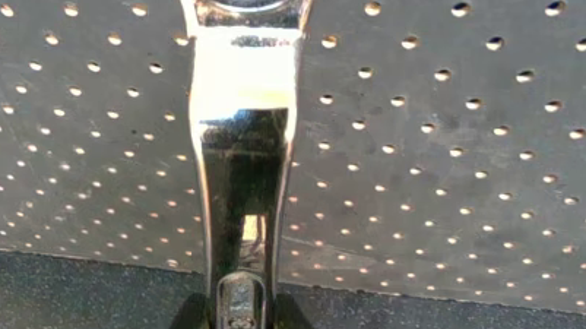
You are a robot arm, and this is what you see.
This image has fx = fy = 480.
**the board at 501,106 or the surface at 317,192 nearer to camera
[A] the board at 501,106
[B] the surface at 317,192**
A

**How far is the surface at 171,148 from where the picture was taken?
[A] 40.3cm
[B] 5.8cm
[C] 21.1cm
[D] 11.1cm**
C

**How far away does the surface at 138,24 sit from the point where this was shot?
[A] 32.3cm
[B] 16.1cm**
B

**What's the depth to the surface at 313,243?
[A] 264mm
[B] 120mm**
A

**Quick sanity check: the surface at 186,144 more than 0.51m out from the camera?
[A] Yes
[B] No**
B

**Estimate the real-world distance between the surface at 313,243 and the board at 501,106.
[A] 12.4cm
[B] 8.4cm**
A

